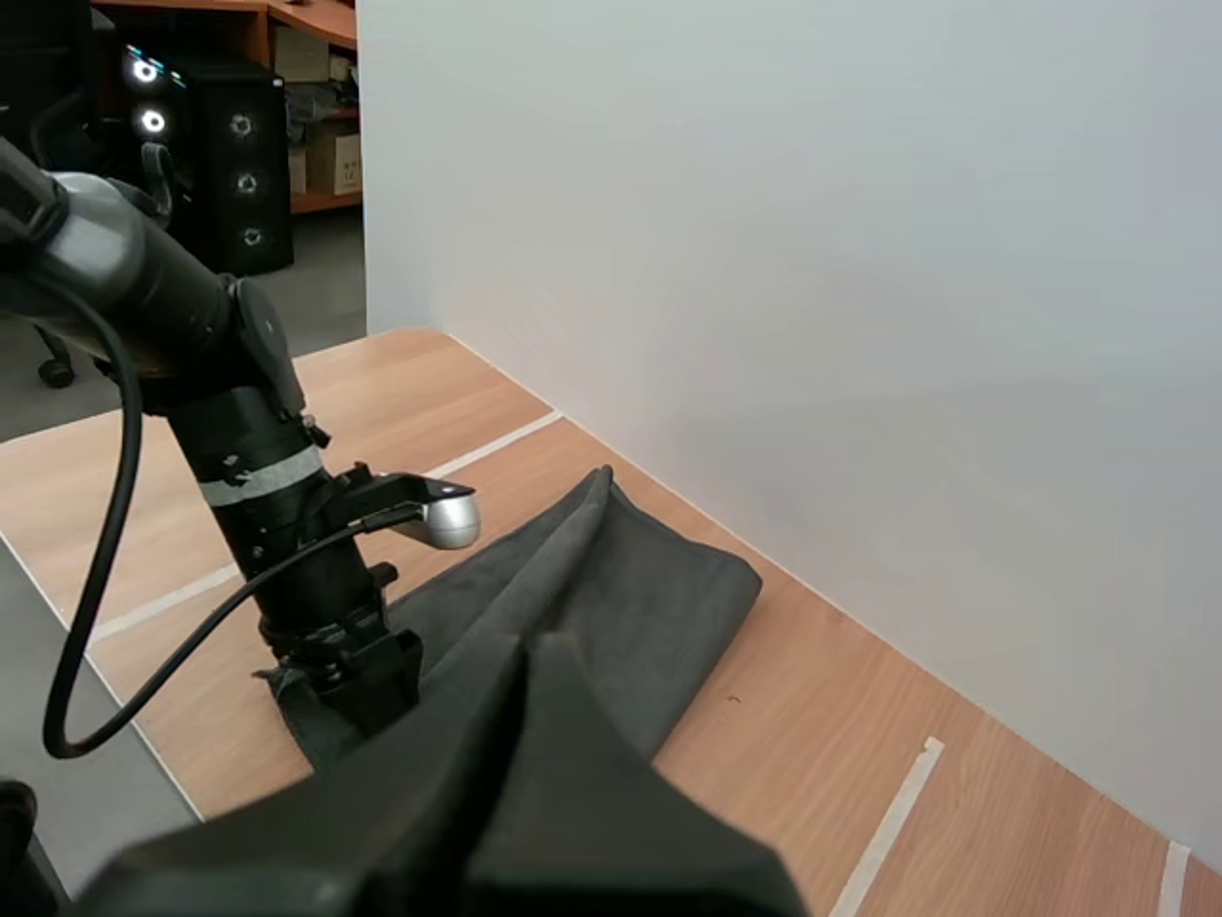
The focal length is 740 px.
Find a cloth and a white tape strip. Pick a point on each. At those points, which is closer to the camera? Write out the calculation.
Cloth: at (652, 602), depth ≈ 57.9 cm
White tape strip: at (871, 860), depth ≈ 46.1 cm
Comparison: 46.1 < 57.9
Answer: white tape strip
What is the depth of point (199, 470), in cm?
36.5
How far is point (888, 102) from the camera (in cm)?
45.2
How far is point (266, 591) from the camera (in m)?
0.38
